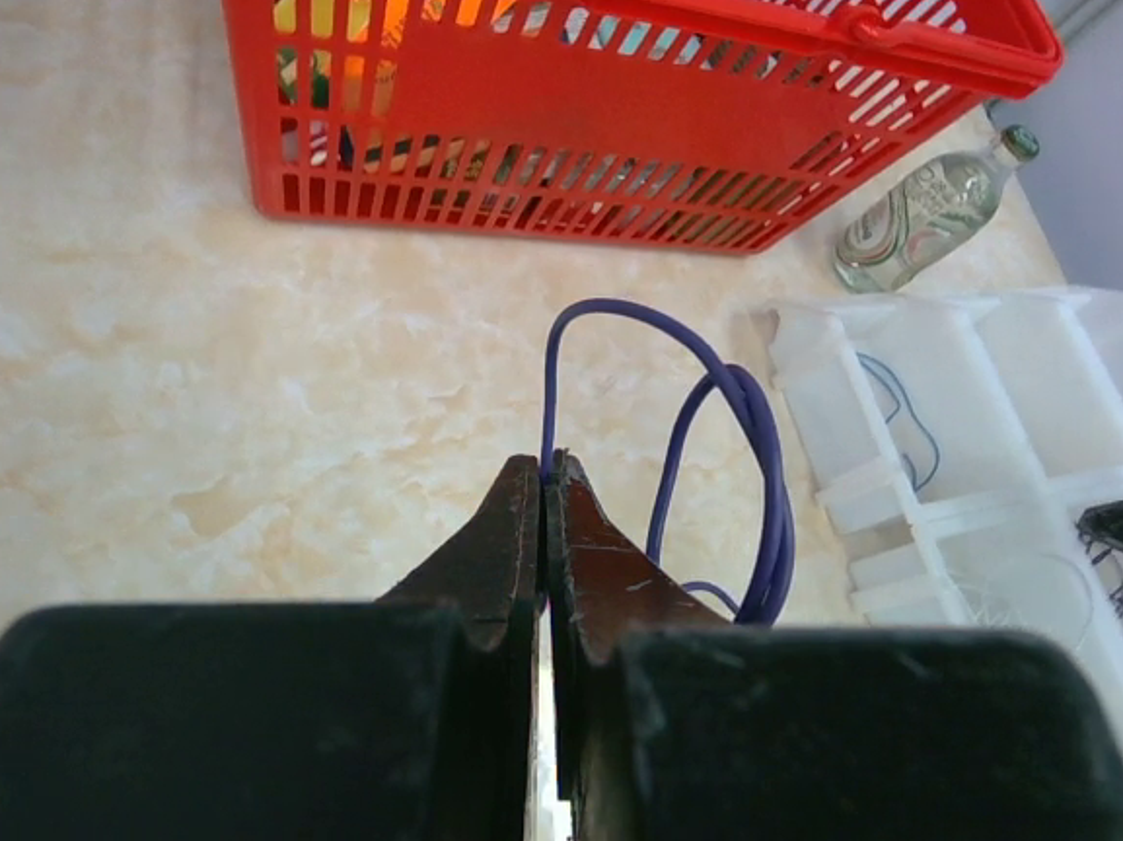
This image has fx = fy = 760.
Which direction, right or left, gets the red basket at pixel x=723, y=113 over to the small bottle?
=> right
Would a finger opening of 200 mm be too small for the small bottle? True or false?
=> false
